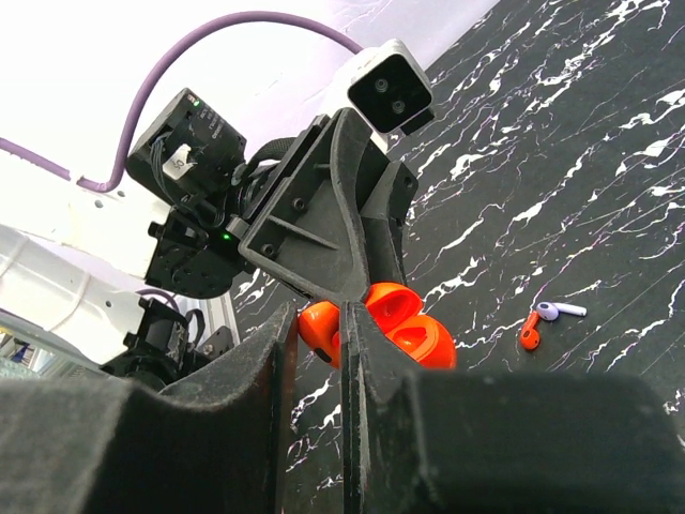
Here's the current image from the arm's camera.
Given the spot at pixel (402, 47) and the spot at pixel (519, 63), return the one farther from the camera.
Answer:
spot at pixel (519, 63)
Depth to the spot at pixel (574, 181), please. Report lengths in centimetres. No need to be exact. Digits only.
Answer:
38
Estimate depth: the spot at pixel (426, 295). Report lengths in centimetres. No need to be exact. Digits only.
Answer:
41
